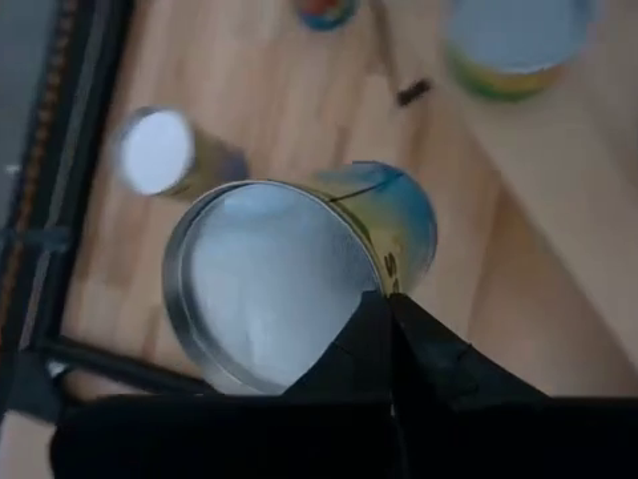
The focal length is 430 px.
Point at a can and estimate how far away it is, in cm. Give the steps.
Position in the image: (176, 161)
Edges: (157, 195), (197, 129)
Size in the image = sqrt((197 - 157)^2 + (195 - 129)^2) = 77 px
Actual size: about 5.6 cm
Distance from the camera = focal length * actual size / size in the image = 430 * 5.6 / 77 = 31.3 cm
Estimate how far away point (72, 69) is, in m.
0.43
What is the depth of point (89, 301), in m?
0.43
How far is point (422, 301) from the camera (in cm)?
37.3
